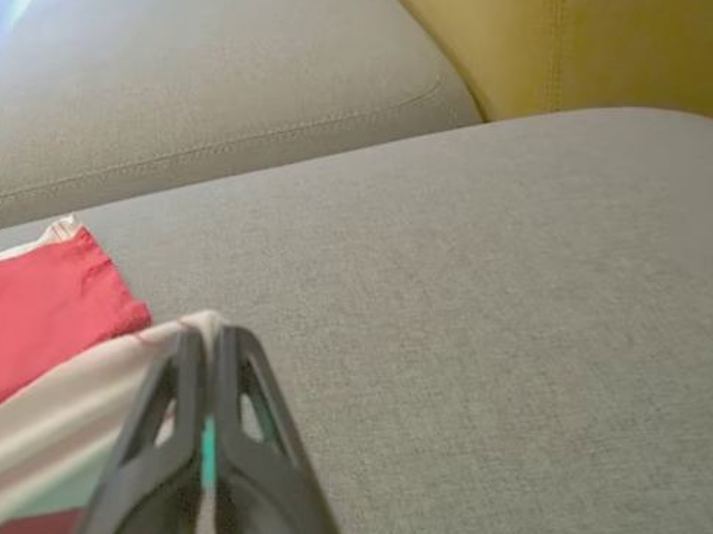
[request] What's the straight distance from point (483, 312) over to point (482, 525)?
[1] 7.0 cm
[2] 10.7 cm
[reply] 2
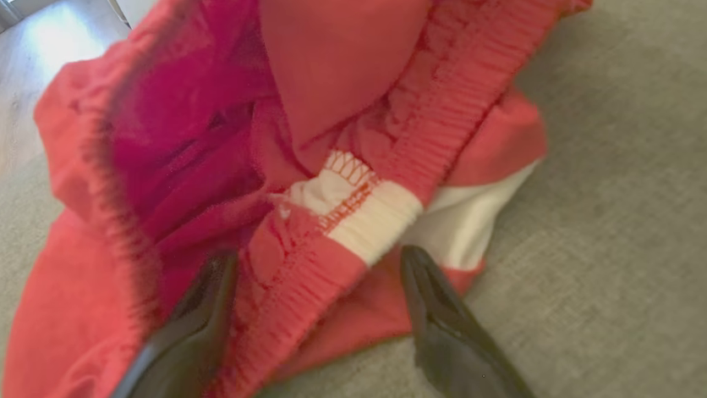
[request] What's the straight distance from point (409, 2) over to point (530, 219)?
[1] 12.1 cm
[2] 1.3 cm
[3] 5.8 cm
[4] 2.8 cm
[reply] 3
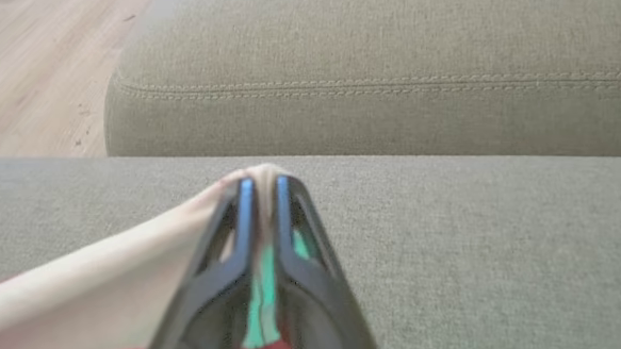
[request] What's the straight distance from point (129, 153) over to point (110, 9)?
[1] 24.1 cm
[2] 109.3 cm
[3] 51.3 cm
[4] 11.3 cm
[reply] 2
